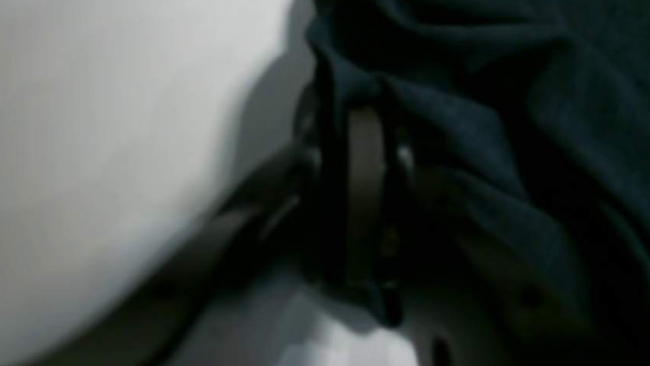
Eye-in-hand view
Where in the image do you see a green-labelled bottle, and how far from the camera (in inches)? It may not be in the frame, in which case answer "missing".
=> missing
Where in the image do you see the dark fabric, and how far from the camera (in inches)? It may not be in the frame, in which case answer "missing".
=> [614, 33], 5 inches
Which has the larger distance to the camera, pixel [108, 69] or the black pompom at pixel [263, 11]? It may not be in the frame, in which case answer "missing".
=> missing
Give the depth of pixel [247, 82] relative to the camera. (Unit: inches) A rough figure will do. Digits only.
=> 5
